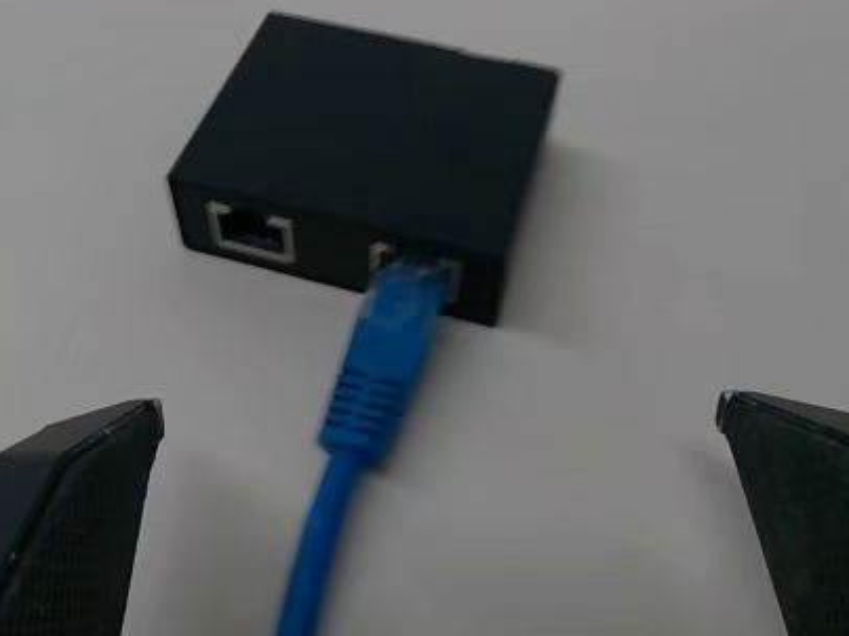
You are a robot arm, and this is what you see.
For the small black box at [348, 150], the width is 52 millimetres.
